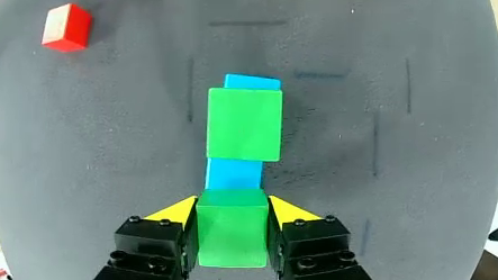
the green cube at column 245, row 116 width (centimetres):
3.0
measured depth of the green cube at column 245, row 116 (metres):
0.096
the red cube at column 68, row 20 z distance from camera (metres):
0.134
